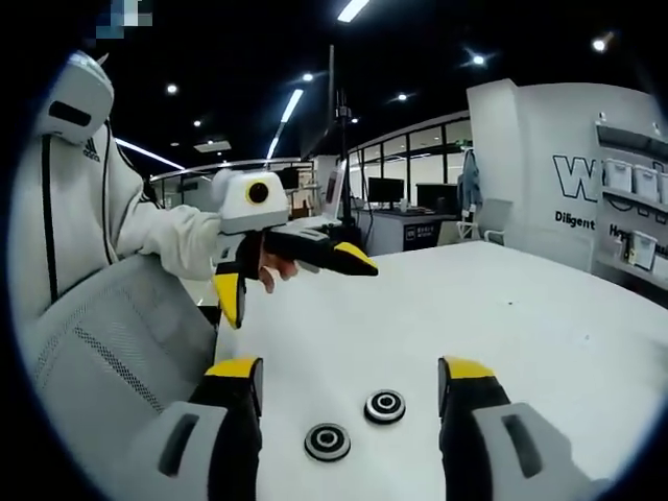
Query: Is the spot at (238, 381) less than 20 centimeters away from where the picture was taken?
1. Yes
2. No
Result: 1
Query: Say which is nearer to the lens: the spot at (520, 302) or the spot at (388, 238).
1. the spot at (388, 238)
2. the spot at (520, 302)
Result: 2
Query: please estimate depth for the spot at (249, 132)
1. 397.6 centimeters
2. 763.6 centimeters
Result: 1
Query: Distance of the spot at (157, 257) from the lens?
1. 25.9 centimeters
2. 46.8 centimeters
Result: 1
